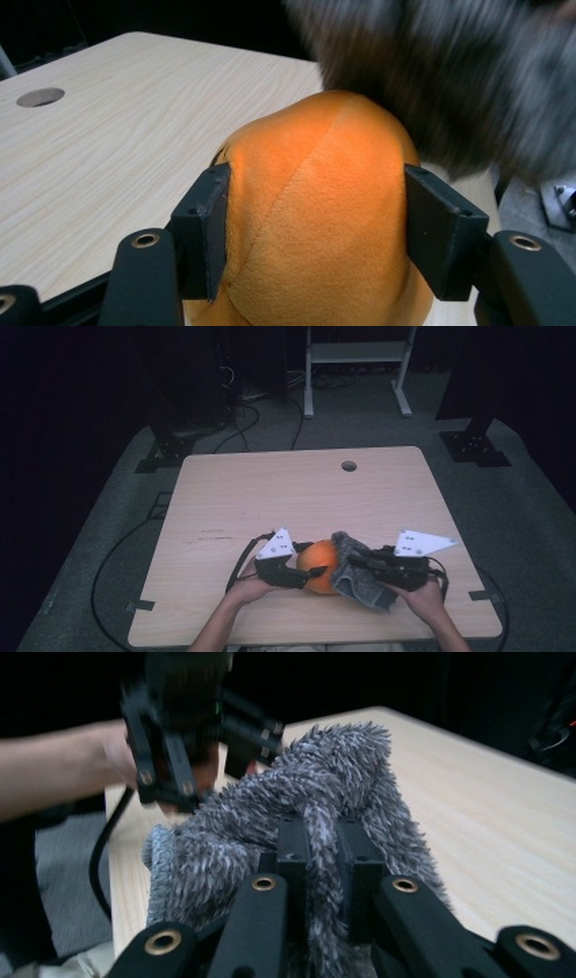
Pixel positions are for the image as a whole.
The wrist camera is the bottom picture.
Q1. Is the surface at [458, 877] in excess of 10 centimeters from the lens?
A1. yes

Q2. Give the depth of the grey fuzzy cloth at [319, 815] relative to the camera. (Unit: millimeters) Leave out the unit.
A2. 93

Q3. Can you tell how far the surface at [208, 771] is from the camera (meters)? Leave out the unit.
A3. 0.230

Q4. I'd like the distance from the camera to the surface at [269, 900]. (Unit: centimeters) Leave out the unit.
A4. 6.4

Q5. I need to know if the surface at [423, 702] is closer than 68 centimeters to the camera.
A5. no

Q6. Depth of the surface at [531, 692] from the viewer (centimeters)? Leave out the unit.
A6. 126.5

